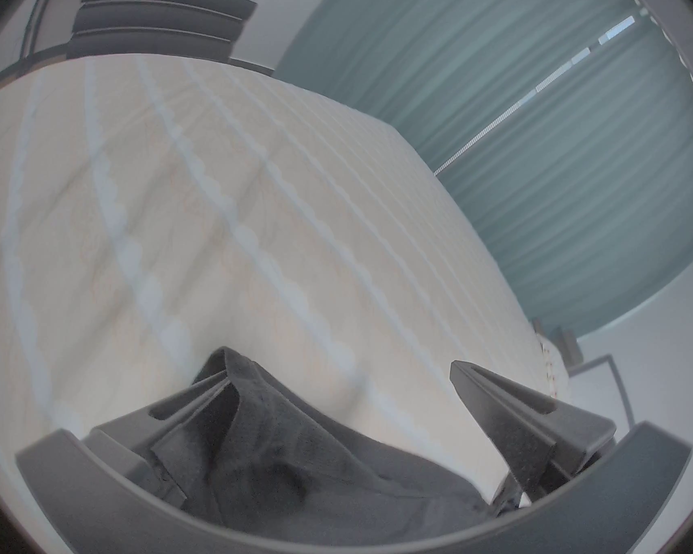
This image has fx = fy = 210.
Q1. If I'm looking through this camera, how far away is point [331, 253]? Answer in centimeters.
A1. 20.0 cm

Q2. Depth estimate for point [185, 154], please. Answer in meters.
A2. 0.139 m

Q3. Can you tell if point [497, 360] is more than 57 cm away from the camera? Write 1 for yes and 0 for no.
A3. 0

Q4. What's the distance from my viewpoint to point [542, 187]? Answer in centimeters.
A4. 88.6 cm

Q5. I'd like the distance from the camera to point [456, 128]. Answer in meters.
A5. 0.996 m

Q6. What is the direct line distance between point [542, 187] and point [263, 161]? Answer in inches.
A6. 58.5 in

